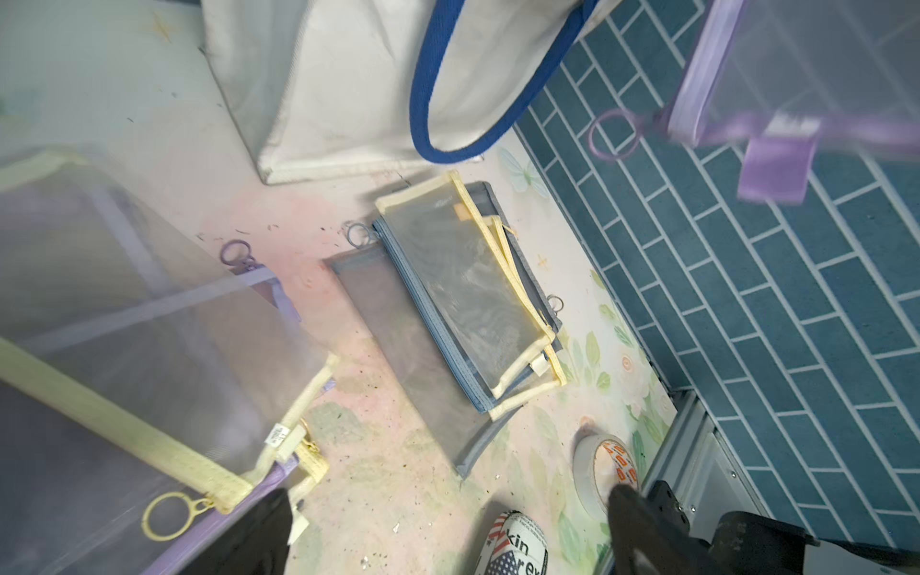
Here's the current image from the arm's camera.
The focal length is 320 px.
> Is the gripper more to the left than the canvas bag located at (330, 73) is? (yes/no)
No
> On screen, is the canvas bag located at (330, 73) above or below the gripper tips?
Above
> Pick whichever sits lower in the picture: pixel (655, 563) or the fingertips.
Pixel (655, 563)
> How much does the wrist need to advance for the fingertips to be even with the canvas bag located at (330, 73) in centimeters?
23.4
